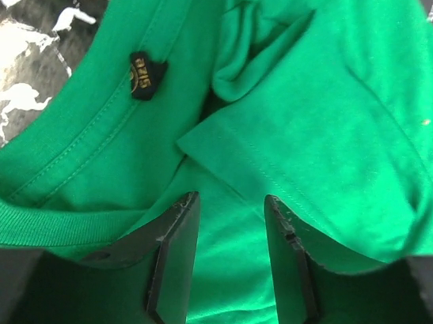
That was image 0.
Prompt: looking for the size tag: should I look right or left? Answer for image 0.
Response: left

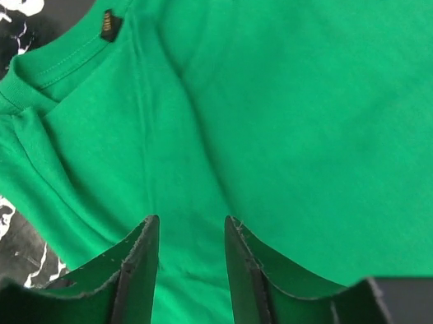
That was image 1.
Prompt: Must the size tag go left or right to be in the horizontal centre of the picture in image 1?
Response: right

